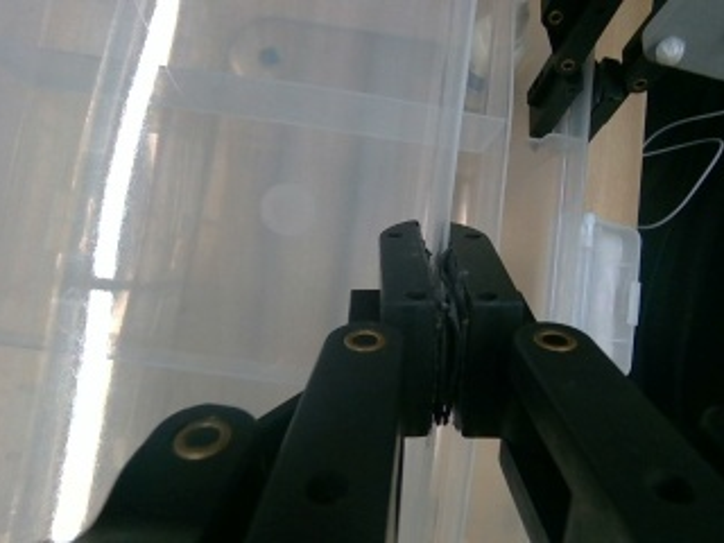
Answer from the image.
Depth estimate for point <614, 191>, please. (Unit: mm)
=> approximately 290 millimetres
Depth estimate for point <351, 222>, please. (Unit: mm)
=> approximately 215 millimetres
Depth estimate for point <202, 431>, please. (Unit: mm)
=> approximately 64 millimetres
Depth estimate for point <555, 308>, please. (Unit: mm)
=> approximately 190 millimetres
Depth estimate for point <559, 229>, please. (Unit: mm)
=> approximately 194 millimetres
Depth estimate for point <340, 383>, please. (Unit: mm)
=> approximately 69 millimetres
